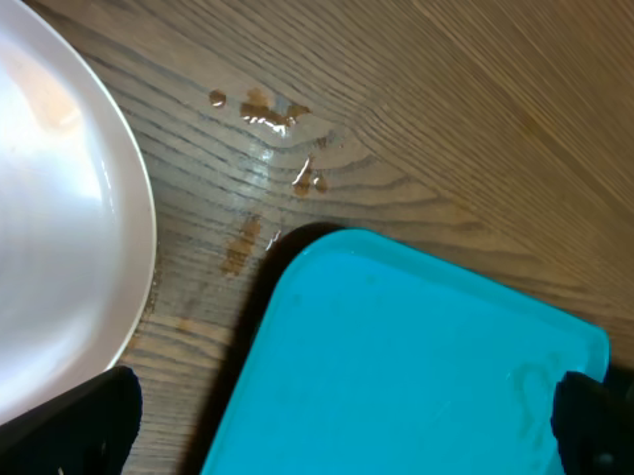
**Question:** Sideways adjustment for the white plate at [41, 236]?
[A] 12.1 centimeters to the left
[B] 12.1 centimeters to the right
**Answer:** [A] 12.1 centimeters to the left

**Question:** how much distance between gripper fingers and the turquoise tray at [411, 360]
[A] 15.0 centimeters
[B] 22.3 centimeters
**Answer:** [B] 22.3 centimeters

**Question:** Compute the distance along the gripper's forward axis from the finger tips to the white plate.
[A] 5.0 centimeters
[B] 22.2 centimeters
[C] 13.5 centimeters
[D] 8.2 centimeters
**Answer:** [D] 8.2 centimeters

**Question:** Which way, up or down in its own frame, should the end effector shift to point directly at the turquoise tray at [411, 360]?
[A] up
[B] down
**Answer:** [B] down

